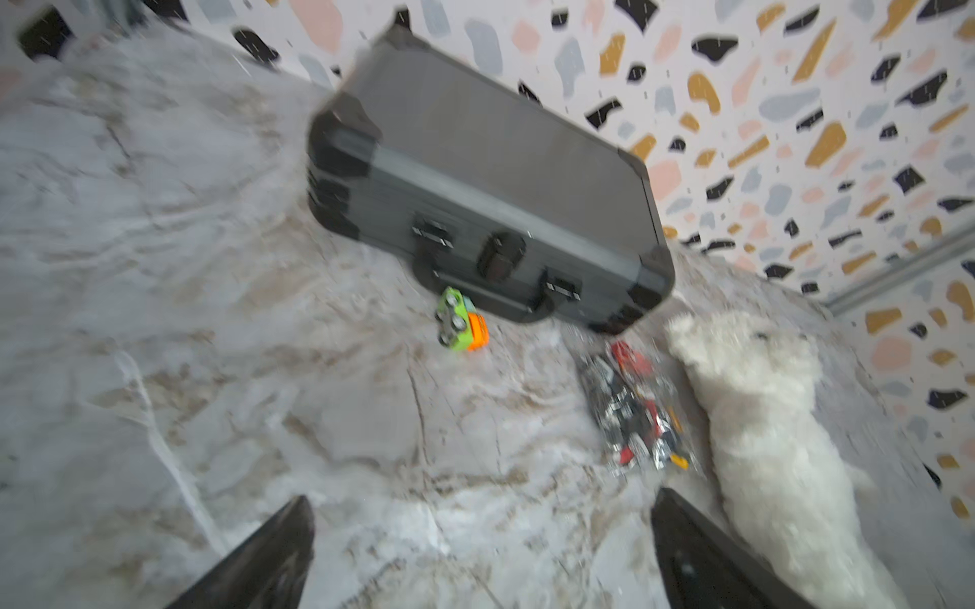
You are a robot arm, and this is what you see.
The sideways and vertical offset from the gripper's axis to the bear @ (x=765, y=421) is 25.7 centimeters to the right and 12.5 centimeters down.
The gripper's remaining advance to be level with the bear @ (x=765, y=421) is 17.1 centimeters.
